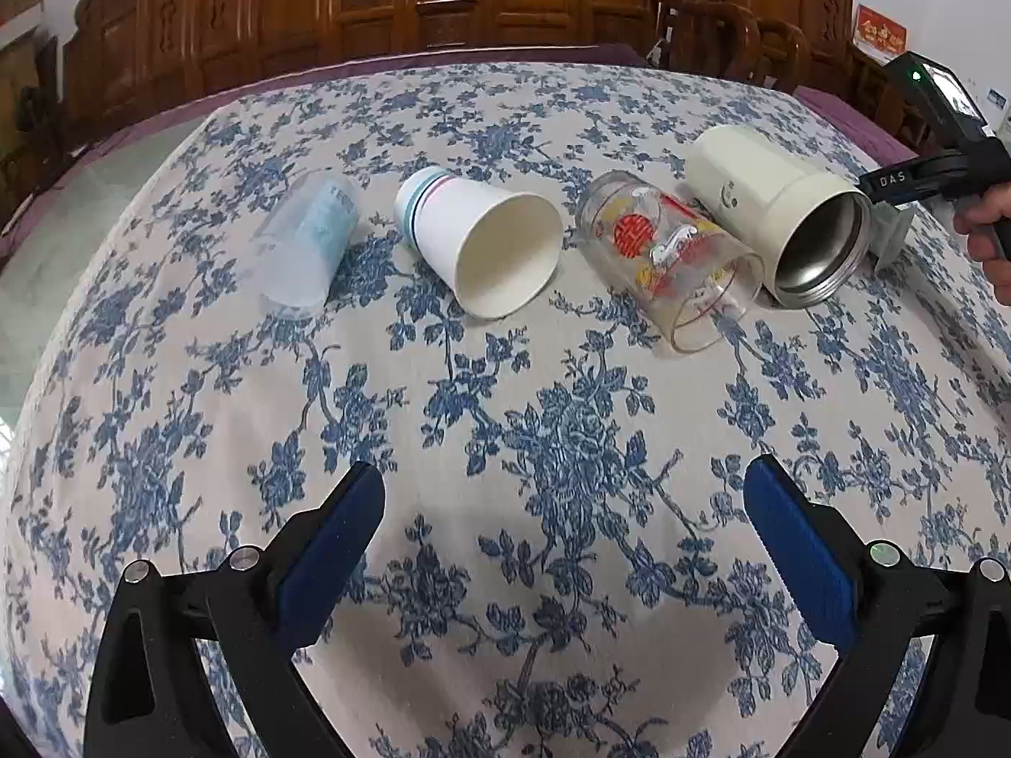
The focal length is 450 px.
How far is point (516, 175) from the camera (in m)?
0.340
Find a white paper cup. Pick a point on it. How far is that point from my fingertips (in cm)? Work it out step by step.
Where the fingertips would meet: at (564, 452), depth: about 13.1 cm
White paper cup: at (492, 244), depth: about 21.5 cm
Forward = object depth - fingertip depth = 21.5 - 13.1 = 8.4 cm
Right of the fingertips: about -3.6 cm
Down from the fingertips: about -8.0 cm
Total distance = sqrt(forward^2 + right^2 + down^2) = sqrt(8.4^2 + (-3.6)^2 + (-8.0)^2) = 12.1 cm
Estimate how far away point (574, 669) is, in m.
0.133
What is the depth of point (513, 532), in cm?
16.8
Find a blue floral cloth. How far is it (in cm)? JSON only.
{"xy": [564, 600], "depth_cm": 15.1}
